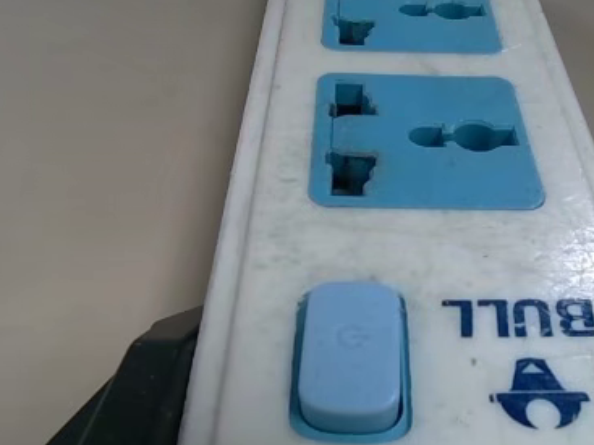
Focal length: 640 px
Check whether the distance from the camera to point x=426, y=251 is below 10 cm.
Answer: yep
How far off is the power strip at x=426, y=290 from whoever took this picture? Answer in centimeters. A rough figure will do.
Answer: 8 cm
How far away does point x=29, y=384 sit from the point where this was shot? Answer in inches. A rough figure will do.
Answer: 4 in
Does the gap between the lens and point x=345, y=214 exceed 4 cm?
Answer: yep
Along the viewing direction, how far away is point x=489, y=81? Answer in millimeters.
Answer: 109 mm
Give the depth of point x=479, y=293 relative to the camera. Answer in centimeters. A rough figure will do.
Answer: 8 cm
